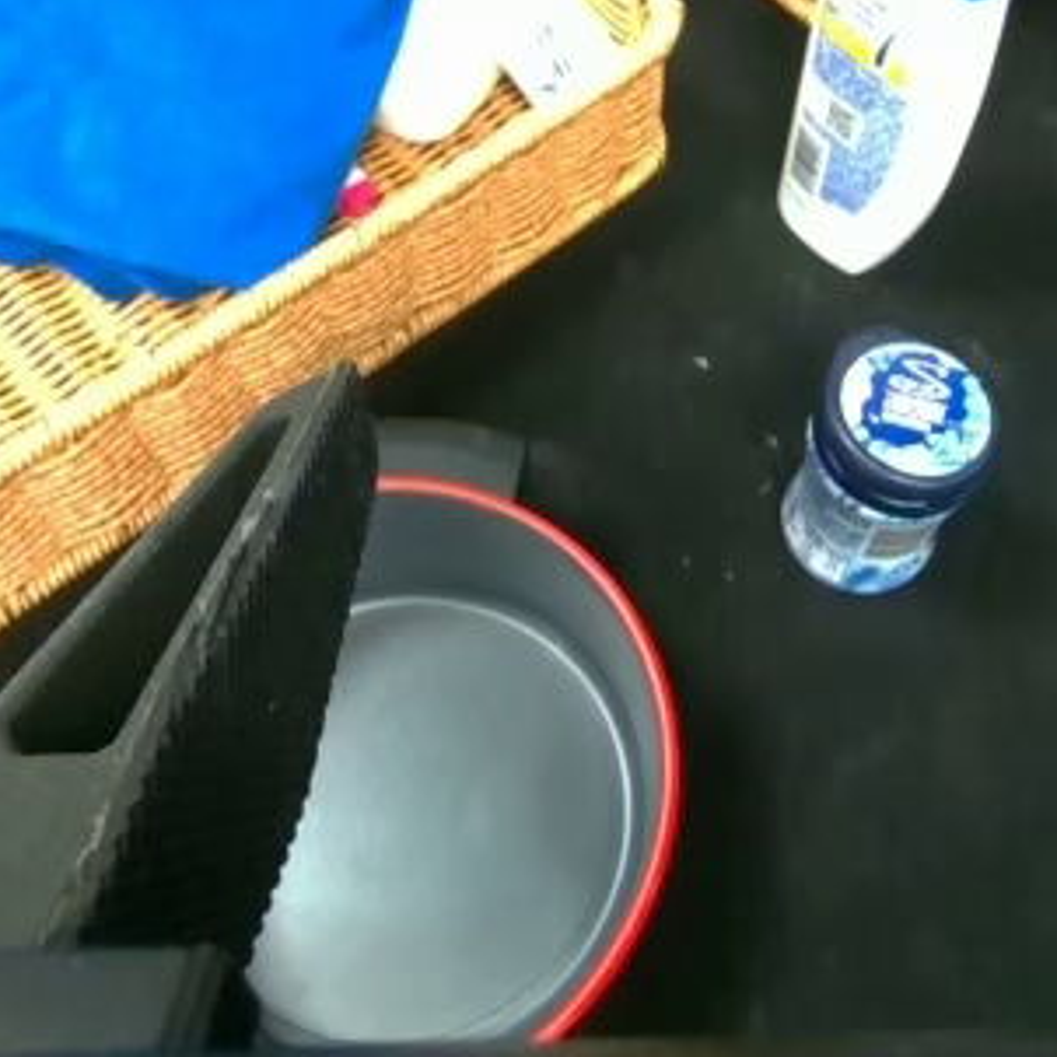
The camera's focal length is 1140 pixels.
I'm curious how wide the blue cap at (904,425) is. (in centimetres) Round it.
About 4 centimeters.
